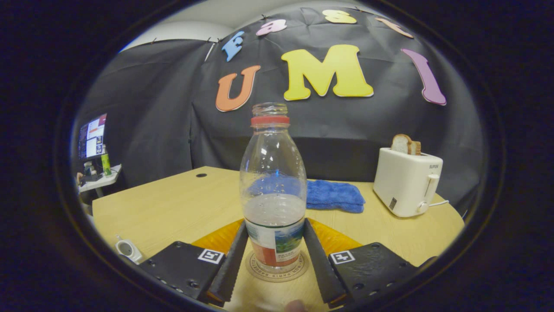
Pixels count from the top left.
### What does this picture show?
A gripper is positioned around a clear plastic bottle on a wooden table, with a blue cloth and a white toaster behind it and colourful letters on a dark backdrop.

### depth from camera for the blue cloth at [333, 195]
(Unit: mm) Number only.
355

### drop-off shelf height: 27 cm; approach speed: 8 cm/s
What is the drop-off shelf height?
The drop-off shelf height is 27 cm.

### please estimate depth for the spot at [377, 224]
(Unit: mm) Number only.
217

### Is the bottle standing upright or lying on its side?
Standing upright

